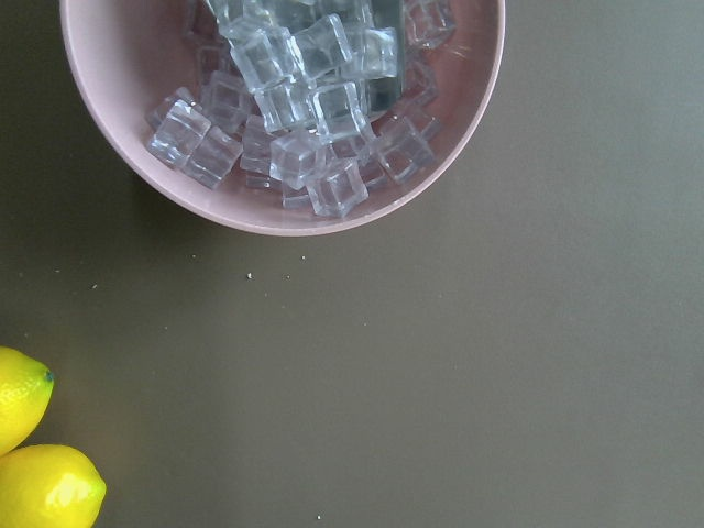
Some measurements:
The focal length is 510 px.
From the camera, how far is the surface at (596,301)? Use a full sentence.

By my estimate, the surface at (596,301) is 14.2 inches from the camera.

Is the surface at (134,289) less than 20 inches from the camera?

Yes

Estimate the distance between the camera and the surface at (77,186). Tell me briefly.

The surface at (77,186) is at a depth of 12.7 inches.

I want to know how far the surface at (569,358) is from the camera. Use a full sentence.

By my estimate, the surface at (569,358) is 14.4 inches from the camera.

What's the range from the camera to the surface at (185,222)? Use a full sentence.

The estimated depth of the surface at (185,222) from the camera is 13.0 inches.

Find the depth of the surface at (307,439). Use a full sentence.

The z-distance from the camera to the surface at (307,439) is 13.9 inches.

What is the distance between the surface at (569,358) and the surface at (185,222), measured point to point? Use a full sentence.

The actual distance between the surface at (569,358) and the surface at (185,222) is close to 11.1 inches.

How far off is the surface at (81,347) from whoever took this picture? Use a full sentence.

Relative to the camera, the surface at (81,347) sits at a depth of 13.1 inches.

